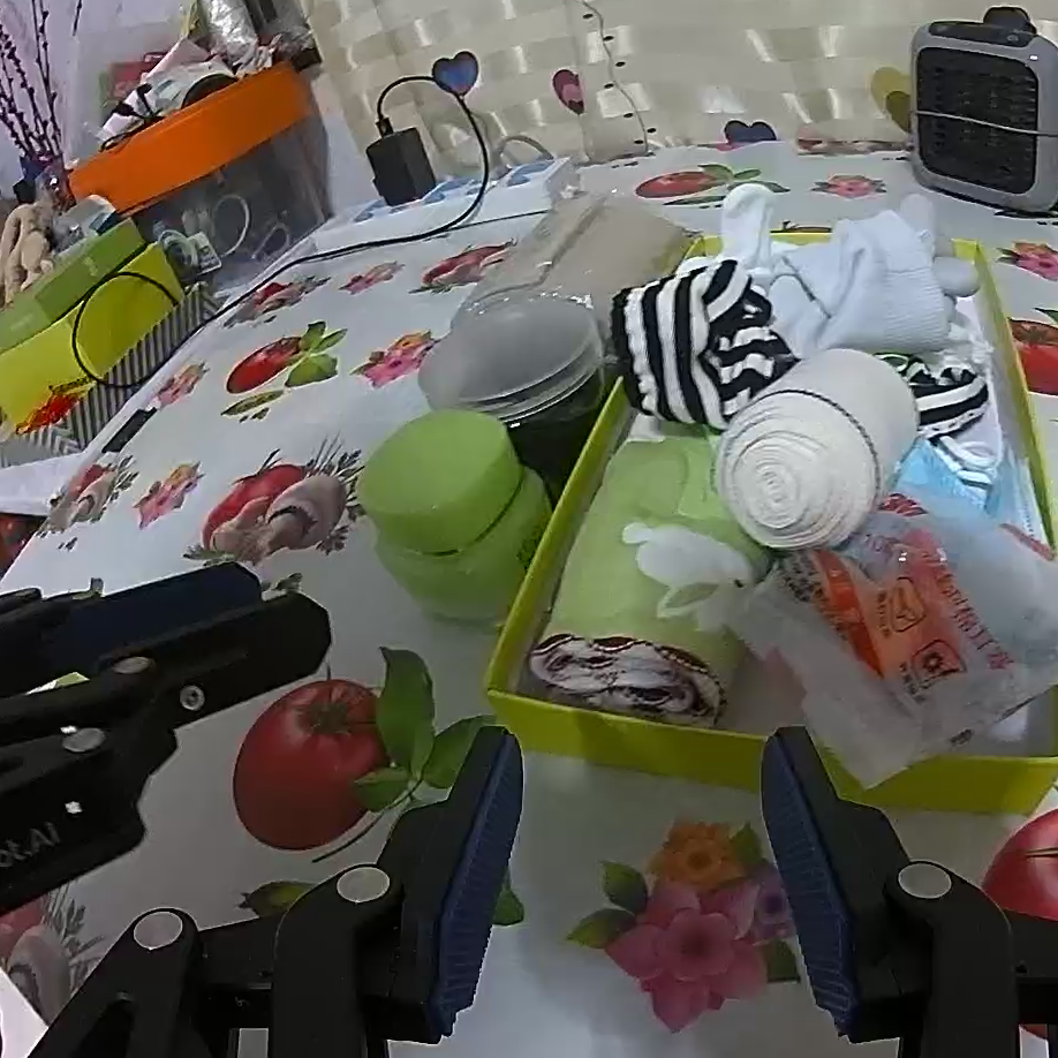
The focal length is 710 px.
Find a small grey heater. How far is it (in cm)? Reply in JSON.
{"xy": [988, 80], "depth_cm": 33.9}
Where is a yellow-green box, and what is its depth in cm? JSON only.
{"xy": [712, 755], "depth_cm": 17.6}
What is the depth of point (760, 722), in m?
0.191
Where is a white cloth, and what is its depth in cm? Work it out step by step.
Position in the image: (809, 459)
Opposite edges: (762, 393), (874, 505)
Size in the image = sqrt((874 - 762)^2 + (505 - 393)^2) = 158 px
Real size ≈ 4.0 cm
Depth = focal length * real size / size in the image = 710 * 4.0 / 158 = 18.0 cm
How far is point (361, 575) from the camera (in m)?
0.274
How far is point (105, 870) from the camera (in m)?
0.198
